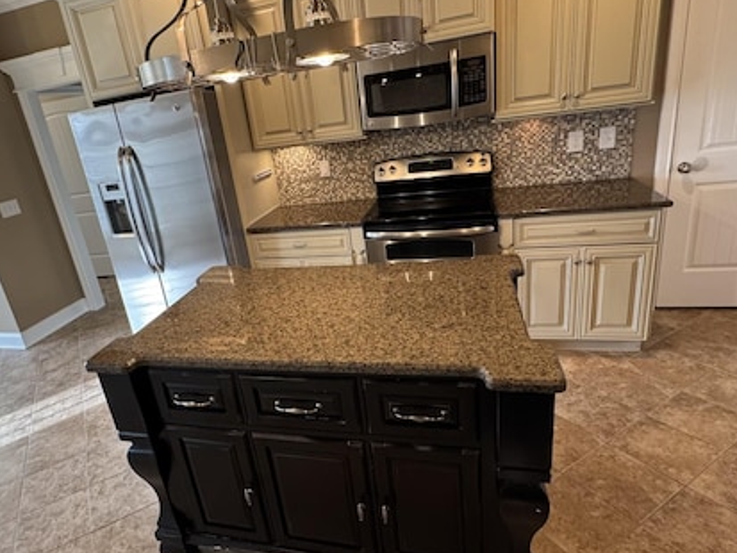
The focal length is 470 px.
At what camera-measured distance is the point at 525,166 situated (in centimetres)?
314

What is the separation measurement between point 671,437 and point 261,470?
6.08 feet

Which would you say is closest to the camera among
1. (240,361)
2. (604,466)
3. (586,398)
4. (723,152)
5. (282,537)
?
(240,361)

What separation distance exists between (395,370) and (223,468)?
734mm

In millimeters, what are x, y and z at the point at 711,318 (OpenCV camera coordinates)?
(2129, 260, 3262)

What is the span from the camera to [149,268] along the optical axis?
10.0ft

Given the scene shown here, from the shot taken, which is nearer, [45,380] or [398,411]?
[398,411]

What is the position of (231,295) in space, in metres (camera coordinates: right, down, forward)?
(-0.53, 0.07, 1.75)

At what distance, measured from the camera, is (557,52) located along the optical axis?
261 centimetres

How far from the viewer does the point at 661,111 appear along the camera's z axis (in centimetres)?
302

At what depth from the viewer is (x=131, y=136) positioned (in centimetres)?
271

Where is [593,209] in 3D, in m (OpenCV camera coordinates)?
(1.14, -0.35, 2.58)

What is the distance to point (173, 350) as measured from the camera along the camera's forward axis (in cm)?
137

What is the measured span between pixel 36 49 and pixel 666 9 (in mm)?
4237

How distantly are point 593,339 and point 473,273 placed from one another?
152 cm

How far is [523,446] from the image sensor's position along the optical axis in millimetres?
1229

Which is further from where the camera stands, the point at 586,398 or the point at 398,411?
the point at 586,398

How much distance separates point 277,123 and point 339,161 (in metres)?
0.53

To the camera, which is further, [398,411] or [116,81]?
[116,81]

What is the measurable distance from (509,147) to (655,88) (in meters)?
0.85

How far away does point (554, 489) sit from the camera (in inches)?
79.4

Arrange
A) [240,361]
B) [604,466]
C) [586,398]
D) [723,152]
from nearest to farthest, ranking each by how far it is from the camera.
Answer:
[240,361], [604,466], [586,398], [723,152]

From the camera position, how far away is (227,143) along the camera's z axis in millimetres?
2799
